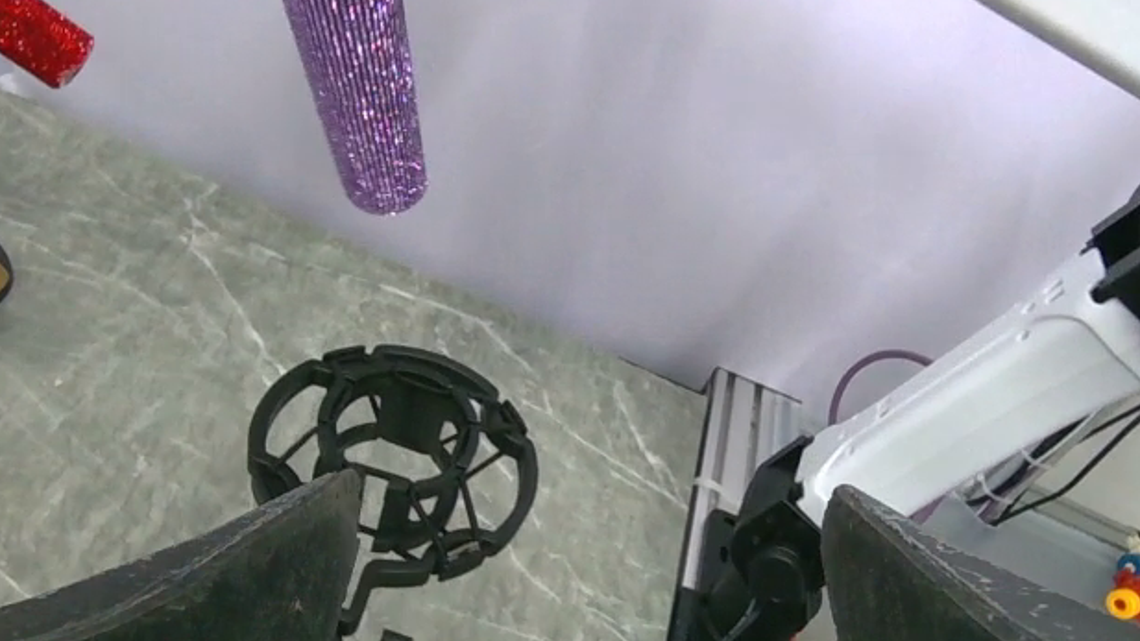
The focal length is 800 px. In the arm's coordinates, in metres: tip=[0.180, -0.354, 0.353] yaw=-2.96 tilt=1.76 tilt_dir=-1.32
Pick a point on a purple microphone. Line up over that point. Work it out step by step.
Purple microphone: at (364, 139)
Spot straight below the gripper: below the image
Error right in the image ≈ -0.085 m
Error up in the image ≈ 0.198 m
Image right, in the arm's axes = (cos(yaw), sin(yaw)) = (cos(-2.96), sin(-2.96)) = (-0.984, -0.181)
Image up, in the arm's axes = (-sin(yaw), cos(yaw)) = (0.181, -0.984)
Move = error right × image right + error up × image up = -0.085 × (-0.984, -0.181) + 0.198 × (0.181, -0.984) = (0.119, -0.179) m
New position = tip + move = (0.180, -0.354) + (0.119, -0.179) = (0.299, -0.533) m
Distance to move = √(0.119² + (-0.179)²) = 0.215 m
Already lined up (within 0.02 m)? 0.215 ≥ 0.02, so no
